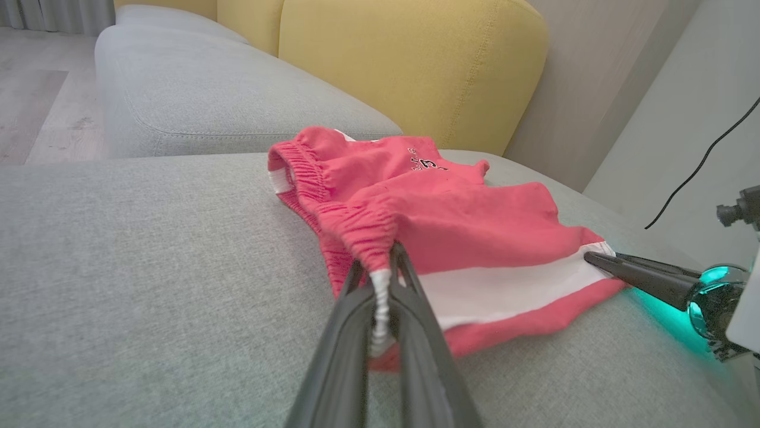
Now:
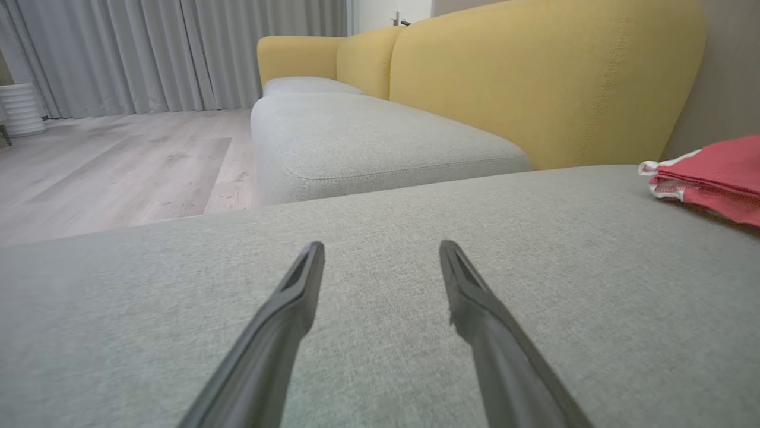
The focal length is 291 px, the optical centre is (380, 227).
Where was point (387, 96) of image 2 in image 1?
[275, 51]
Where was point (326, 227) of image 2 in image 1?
[175, 186]
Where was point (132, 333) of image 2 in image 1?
out of view
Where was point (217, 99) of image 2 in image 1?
[47, 17]
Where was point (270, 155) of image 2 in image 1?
[117, 99]
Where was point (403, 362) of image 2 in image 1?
[242, 312]
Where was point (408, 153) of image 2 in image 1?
[288, 117]
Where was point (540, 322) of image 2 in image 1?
hidden
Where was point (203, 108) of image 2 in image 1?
[24, 26]
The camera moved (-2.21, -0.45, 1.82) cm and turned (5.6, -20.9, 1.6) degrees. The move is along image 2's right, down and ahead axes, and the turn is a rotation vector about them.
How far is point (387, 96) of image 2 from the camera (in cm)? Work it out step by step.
In image 1: (275, 51)
Lens distortion: small
Without the rotation = (275, 51) rotated by (-5.6, 20.9, -1.6) degrees = (384, 98)
Disparity in x = 384 - 387 = -3 px, too small to triangulate
Depth ≈ 154.8 cm
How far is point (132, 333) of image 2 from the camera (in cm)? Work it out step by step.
In image 1: out of view, so can't triangulate
Depth ≈ 14.0 cm
